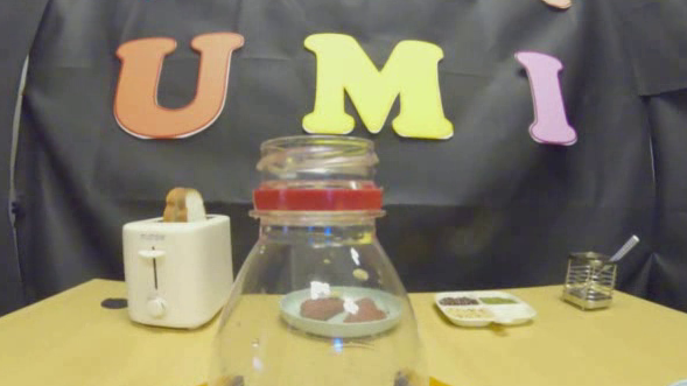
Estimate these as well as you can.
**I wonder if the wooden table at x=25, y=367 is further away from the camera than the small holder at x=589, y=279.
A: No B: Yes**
A: No

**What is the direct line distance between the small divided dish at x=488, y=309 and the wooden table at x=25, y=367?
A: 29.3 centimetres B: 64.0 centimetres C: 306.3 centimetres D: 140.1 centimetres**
B: 64.0 centimetres

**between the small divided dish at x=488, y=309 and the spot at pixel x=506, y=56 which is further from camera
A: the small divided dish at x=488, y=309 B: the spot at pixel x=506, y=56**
B: the spot at pixel x=506, y=56

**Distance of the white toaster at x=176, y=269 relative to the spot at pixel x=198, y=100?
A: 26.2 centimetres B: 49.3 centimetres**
B: 49.3 centimetres

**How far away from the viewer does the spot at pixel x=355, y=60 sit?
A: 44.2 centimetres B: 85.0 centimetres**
B: 85.0 centimetres

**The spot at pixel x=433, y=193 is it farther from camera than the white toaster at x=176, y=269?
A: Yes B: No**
A: Yes

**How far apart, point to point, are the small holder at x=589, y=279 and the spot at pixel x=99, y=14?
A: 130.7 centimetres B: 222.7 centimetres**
A: 130.7 centimetres

